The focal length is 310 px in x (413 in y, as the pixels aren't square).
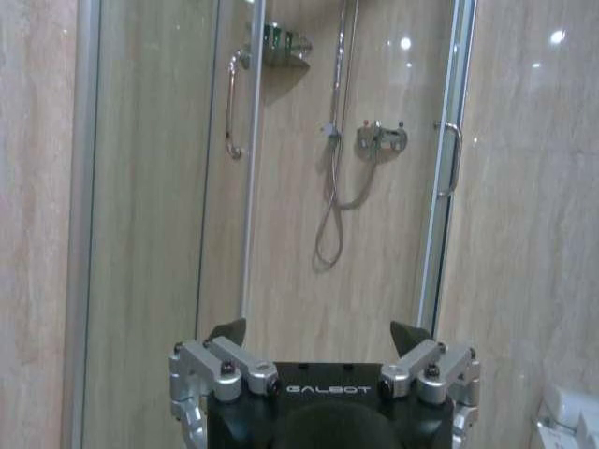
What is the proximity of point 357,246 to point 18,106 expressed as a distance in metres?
1.115

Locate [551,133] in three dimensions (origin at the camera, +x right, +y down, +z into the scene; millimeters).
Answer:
(887, -254, 1092)

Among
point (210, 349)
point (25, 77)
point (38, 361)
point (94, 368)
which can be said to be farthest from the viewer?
point (94, 368)

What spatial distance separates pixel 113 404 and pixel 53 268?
30.2cm

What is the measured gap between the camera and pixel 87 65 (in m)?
0.738

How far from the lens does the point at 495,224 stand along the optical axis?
3.813ft

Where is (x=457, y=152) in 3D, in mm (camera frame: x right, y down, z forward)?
(423, -157, 841)

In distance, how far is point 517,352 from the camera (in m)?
1.141

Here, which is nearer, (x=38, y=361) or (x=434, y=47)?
(x=38, y=361)

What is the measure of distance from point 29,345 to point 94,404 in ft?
0.634

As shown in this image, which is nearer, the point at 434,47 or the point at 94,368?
the point at 94,368

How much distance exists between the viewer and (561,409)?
94.9cm

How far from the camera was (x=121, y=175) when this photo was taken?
0.773 m

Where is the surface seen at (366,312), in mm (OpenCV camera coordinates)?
(275, 276, 1335)

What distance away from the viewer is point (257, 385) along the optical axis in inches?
5.51

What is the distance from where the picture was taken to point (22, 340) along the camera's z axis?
2.239ft

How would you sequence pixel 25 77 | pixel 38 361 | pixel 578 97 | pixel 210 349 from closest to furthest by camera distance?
pixel 210 349 < pixel 25 77 < pixel 38 361 < pixel 578 97

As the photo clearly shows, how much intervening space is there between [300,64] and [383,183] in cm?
56.4

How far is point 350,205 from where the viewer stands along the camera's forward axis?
1353mm

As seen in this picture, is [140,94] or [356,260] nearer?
[140,94]

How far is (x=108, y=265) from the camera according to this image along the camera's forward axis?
78.3 centimetres

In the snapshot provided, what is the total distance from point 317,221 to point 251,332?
21.68 inches

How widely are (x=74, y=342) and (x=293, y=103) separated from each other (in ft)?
3.545
